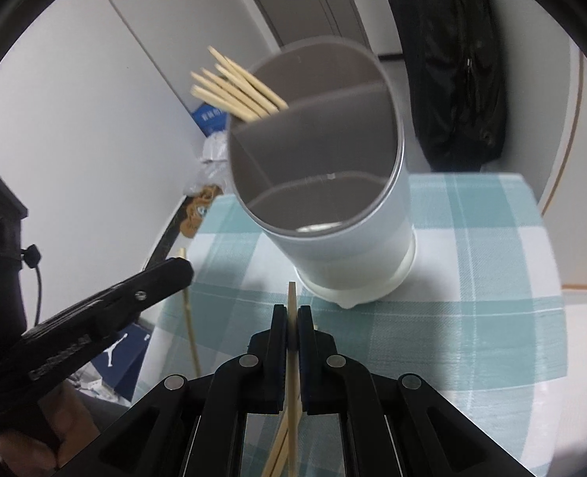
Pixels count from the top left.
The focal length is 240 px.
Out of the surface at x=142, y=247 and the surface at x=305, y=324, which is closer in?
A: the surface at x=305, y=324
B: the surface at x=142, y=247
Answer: A
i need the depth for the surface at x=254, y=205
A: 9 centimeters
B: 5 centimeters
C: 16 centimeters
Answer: C
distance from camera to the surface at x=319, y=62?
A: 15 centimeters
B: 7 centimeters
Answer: A
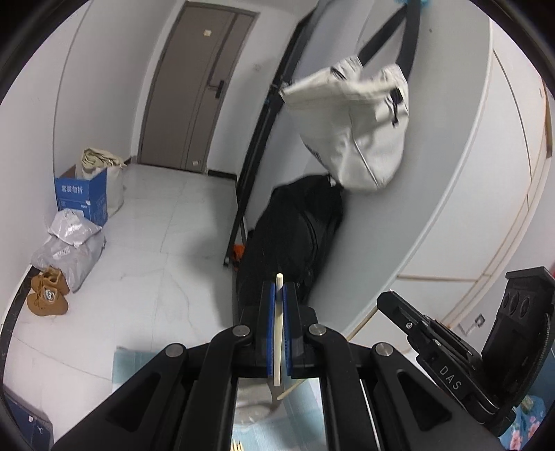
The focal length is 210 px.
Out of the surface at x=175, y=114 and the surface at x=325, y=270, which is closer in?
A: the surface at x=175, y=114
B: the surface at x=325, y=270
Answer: B
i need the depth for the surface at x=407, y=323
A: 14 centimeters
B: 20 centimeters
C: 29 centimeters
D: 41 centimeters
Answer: A
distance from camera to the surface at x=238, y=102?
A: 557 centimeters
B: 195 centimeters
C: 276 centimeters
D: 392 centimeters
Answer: B
